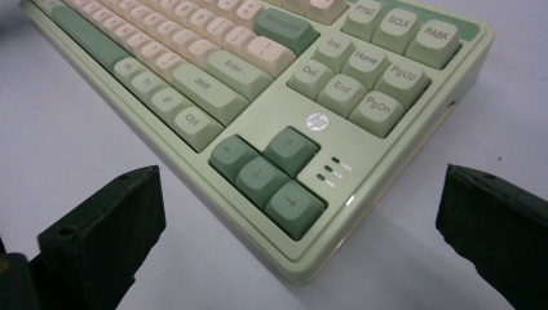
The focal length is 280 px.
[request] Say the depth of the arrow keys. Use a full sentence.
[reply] The arrow keys have a depth from the camera of 11.8 centimetres.
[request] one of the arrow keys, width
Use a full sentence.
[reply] The span of one of the arrow keys from edge to edge is 1.7 centimetres.
